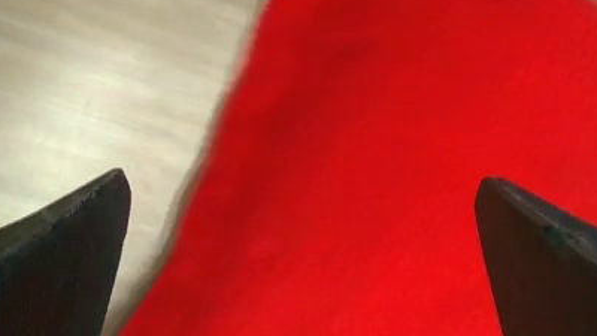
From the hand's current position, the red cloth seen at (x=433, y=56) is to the right.
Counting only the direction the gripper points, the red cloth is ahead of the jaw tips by 13.0 cm.
